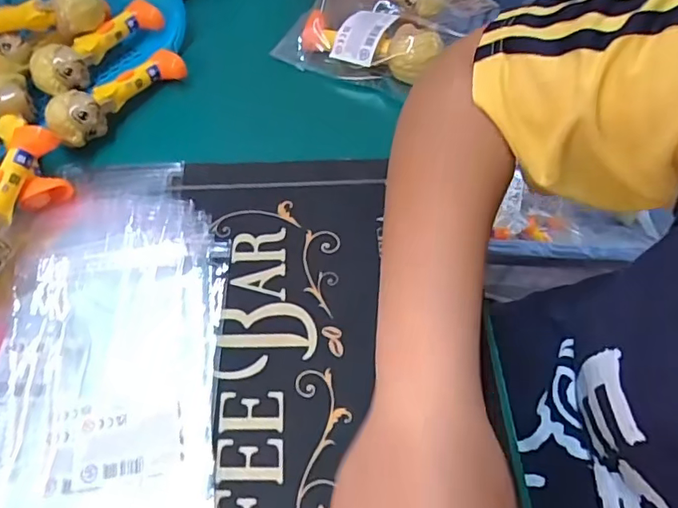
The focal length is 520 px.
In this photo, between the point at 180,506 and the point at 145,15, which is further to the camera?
the point at 145,15

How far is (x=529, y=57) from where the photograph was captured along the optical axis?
0.930 feet

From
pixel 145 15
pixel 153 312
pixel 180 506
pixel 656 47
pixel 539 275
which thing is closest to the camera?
pixel 656 47

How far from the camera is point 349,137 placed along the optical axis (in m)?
0.47

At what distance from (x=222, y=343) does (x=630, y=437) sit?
8.60 inches

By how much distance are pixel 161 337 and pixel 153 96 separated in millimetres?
228

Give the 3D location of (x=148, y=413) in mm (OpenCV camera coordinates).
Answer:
(-114, 94, 305)

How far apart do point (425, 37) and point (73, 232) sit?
1.042 feet

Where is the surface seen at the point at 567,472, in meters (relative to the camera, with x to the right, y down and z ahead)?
(0.125, 0.121, 0.318)

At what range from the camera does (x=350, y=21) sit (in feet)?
1.44

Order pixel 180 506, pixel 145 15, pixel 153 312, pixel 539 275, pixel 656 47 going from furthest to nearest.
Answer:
pixel 539 275, pixel 145 15, pixel 153 312, pixel 180 506, pixel 656 47

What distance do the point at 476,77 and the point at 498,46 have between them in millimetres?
21

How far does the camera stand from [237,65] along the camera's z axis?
19.10 inches

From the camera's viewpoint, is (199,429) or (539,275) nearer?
(199,429)

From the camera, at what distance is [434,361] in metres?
0.28

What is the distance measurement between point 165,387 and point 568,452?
236mm

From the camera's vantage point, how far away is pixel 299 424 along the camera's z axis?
31.3 cm

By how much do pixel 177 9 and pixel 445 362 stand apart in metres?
0.38

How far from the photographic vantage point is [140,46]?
0.45m

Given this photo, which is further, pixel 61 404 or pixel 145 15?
pixel 145 15

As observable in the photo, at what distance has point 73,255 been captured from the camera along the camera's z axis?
34.6 centimetres

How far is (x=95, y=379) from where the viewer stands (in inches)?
12.14

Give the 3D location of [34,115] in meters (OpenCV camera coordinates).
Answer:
(-0.252, -0.114, 0.395)
